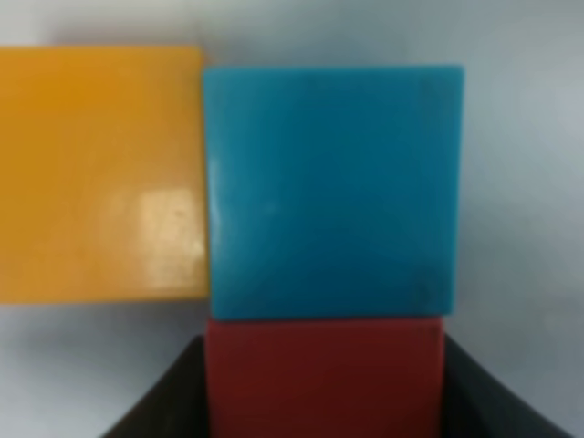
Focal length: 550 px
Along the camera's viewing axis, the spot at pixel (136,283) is 10 centimeters out.
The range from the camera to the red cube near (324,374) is 10 centimeters.
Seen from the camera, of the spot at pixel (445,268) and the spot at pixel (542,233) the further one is the spot at pixel (542,233).
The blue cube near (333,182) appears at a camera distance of 10 centimeters.
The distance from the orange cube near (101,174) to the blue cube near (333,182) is 4 centimeters.
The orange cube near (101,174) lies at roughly 10 centimeters from the camera.
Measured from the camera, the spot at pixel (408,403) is 10 centimeters away.
